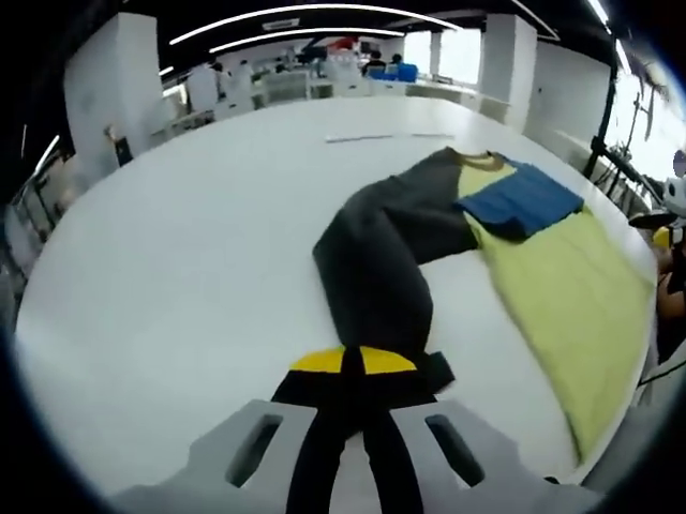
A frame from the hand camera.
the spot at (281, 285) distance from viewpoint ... 17.0cm
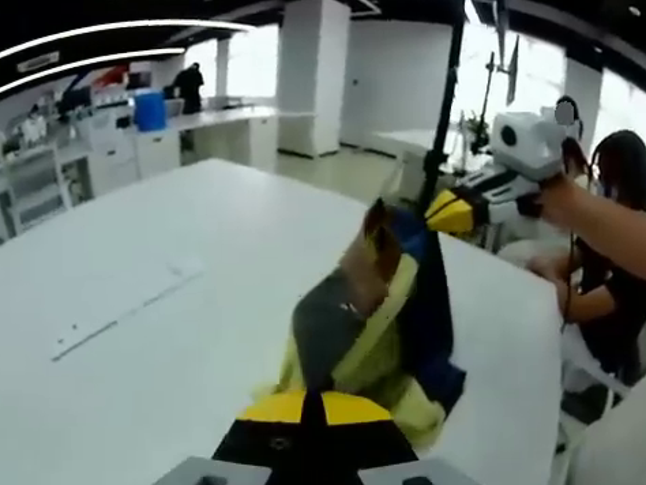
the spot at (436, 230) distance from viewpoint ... 28.9cm
